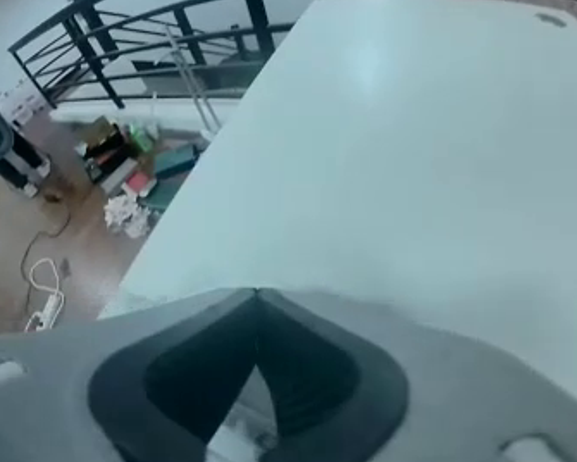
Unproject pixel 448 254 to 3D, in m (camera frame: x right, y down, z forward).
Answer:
(0.105, 0.019, 0.165)

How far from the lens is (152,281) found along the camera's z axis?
0.622 ft

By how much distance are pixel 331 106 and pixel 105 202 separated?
156.7 centimetres

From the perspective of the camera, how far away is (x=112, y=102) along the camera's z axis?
1724mm

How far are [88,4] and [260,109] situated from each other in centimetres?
159.5

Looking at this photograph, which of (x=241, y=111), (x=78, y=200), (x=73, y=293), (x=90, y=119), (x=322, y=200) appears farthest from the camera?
(x=90, y=119)

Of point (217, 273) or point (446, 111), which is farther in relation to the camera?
point (446, 111)

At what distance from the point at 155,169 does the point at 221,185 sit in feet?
4.228

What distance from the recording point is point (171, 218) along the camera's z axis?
0.707 feet

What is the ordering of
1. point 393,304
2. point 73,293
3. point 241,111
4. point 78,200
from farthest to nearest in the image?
point 78,200 → point 73,293 → point 241,111 → point 393,304

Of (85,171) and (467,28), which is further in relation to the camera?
(85,171)

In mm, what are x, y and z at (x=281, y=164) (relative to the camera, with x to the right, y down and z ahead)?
(-6, -58, 225)

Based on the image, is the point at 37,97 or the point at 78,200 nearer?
the point at 78,200

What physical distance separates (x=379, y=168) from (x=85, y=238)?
1.602 meters

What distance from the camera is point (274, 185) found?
215mm

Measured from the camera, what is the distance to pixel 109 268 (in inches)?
45.41

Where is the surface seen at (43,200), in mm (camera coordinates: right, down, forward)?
(-1802, -109, 1464)

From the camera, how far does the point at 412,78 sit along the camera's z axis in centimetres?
25.4

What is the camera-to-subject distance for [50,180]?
1.556m

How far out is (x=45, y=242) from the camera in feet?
4.207

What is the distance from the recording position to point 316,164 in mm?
218

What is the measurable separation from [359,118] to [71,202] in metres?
1.895

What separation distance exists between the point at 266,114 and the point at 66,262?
1568 millimetres
